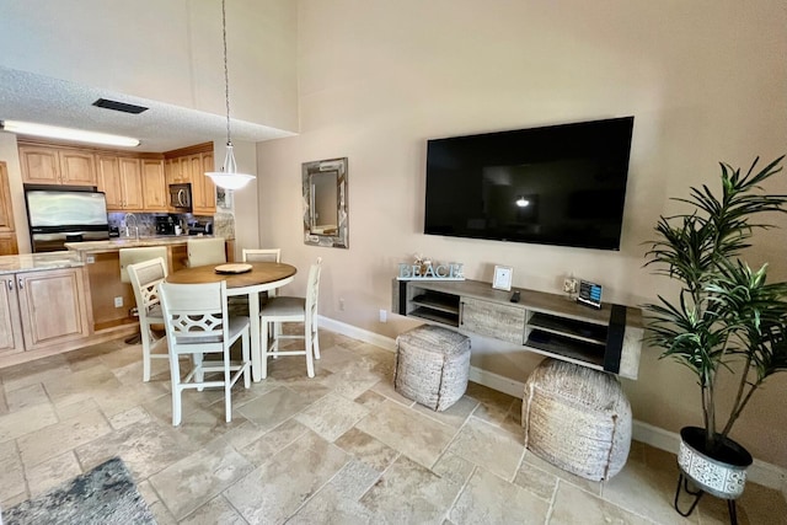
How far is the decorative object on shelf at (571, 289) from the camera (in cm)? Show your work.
Edge pixels: (571, 276), (571, 299)
Real span ≈ 15.9 cm
Span in pixels = 299 - 276 = 23 px
Focal length ≈ 330 px
Distance = focal length × real span / span in pixels = 330 × 15.9 / 23 = 228.1 cm
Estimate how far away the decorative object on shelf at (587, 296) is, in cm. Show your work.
Edge pixels: (580, 280), (600, 308)
Real span ≈ 21.8 cm
Span in pixels = √((600 - 580)² + (308 - 280)²) = 34 px
Distance = focal length × real span / span in pixels = 330 × 21.8 / 34 = 211.6 cm
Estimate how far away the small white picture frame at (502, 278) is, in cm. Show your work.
Edge pixels: (502, 265), (502, 290)
Real span ≈ 18.6 cm
Span in pixels = 290 - 265 = 25 px
Distance = focal length × real span / span in pixels = 330 × 18.6 / 25 = 245.5 cm
